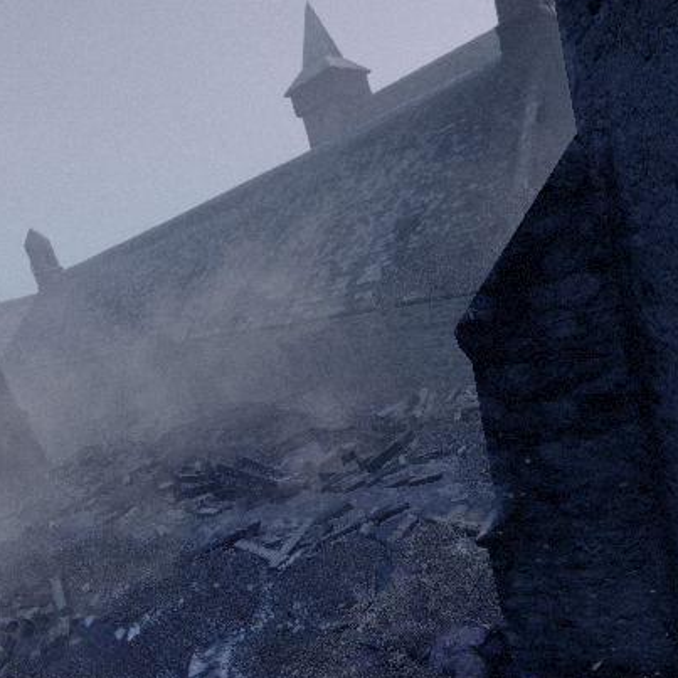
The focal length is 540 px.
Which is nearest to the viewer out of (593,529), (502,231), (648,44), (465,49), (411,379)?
(648,44)

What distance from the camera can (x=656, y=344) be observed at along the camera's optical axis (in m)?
3.54

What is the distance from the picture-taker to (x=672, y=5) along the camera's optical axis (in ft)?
8.67

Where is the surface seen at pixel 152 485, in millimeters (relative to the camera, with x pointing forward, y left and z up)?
(14169, 4982, -3963)

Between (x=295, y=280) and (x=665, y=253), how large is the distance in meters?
17.3

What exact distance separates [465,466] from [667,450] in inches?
248

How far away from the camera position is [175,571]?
30.9 feet

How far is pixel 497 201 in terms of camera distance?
1448 cm

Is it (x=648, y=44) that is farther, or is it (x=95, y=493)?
(x=95, y=493)

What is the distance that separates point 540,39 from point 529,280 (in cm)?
1587

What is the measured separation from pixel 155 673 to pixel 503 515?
5.41 meters

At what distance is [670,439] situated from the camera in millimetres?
3667

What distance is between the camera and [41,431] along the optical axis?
2893 cm

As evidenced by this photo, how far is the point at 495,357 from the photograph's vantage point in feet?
13.5

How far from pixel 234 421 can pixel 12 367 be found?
3117 centimetres

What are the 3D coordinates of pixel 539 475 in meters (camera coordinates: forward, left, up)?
(4.22, -1.60, -1.10)

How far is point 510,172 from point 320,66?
82.4 feet

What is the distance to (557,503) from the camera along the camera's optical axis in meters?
4.23

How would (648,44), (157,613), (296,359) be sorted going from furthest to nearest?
(296,359)
(157,613)
(648,44)

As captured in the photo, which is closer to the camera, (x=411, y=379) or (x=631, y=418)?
(x=631, y=418)

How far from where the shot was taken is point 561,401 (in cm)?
401

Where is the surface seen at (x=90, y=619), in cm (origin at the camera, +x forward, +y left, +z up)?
(908, 434, -492)

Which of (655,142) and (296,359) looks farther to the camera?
(296,359)
